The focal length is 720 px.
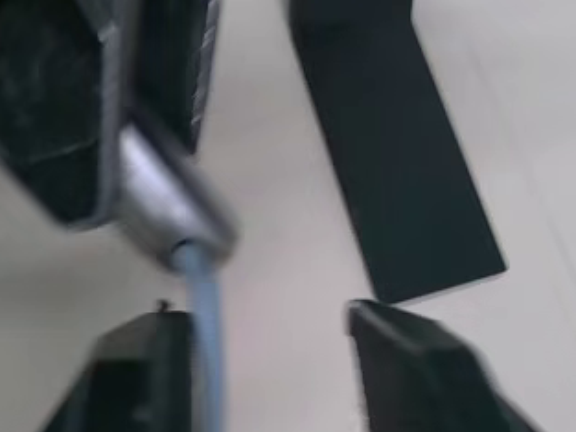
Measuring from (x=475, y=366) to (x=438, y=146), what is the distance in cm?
17.8

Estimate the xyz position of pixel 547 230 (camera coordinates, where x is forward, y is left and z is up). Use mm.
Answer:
(266, -90, -5)

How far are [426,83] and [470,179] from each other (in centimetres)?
3.6

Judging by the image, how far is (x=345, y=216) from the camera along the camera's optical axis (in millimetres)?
222

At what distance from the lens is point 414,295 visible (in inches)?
8.78

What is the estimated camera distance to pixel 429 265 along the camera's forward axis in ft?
0.757

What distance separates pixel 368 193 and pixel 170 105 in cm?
14.1

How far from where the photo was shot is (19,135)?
0.228 feet

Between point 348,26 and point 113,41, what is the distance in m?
0.183

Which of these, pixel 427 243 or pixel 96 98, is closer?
pixel 96 98

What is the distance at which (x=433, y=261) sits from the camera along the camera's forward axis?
0.232 m

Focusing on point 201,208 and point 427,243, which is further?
point 427,243

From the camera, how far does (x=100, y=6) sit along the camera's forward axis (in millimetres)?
66

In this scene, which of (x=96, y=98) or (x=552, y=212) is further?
(x=552, y=212)

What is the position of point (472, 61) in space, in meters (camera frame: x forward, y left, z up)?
(0.272, -0.065, 0.055)

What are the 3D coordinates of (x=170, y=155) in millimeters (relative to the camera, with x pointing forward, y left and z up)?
(81, 13, 7)

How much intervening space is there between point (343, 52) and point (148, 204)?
170 millimetres

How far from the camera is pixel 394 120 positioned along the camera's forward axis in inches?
9.56

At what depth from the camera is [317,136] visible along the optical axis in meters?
0.228

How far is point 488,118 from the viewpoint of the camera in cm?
26.8

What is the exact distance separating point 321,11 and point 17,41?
178 mm
